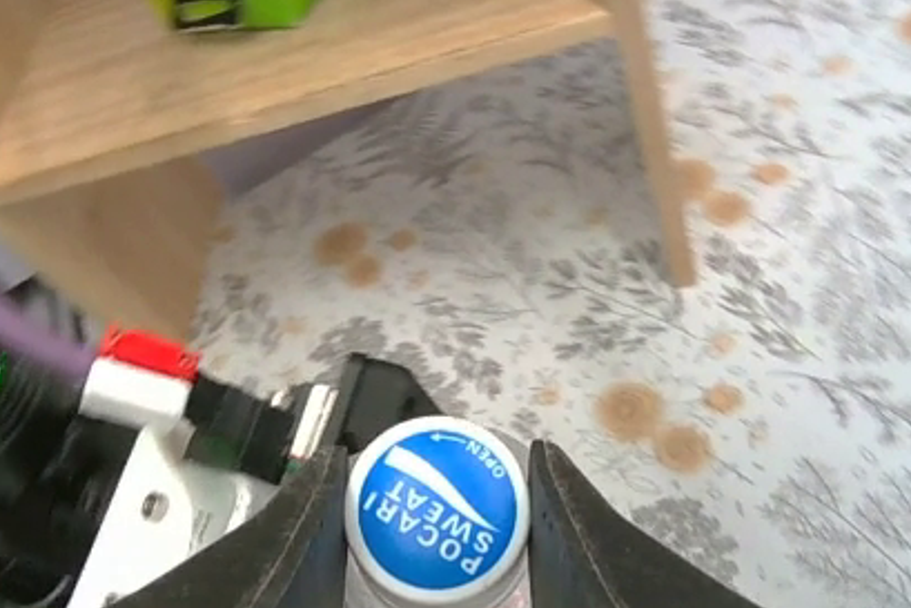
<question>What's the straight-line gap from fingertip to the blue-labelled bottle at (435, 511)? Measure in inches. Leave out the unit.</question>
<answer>1.3</answer>
